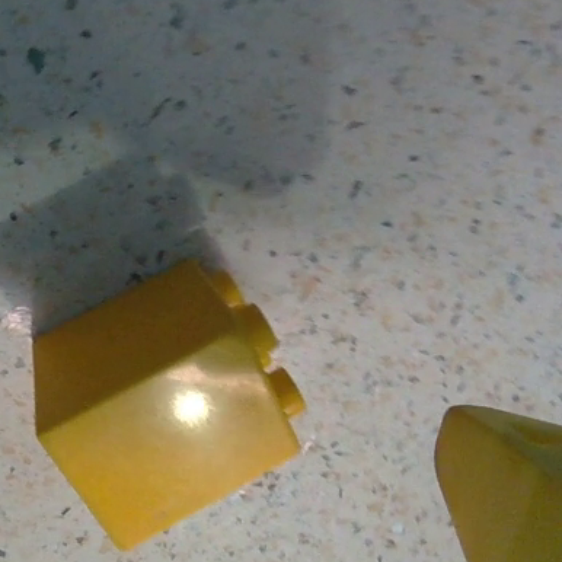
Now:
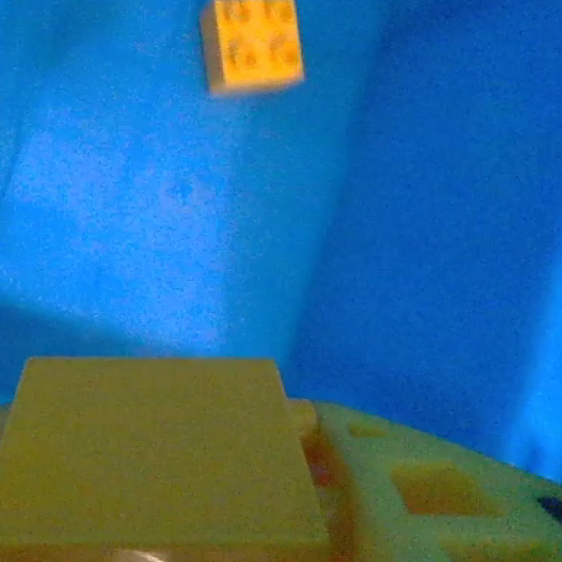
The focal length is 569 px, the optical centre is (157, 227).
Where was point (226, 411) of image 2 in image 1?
moved
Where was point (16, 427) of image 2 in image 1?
on the gripper
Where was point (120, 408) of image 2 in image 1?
moved
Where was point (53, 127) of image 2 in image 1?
out of view
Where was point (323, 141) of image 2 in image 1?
out of view
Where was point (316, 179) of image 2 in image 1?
out of view
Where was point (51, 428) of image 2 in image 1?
moved
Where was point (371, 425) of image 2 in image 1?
on the gripper
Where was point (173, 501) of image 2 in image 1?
moved
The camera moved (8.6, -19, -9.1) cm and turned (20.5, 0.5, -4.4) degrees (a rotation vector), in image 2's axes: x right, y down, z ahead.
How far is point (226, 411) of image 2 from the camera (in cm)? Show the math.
Match in image 1: it moved, so can't triangulate
Estimated depth ≈ 7.6 cm
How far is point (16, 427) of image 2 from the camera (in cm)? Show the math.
Match in image 1: it moves with the camera, so can't triangulate
Estimated depth ≈ 7.2 cm
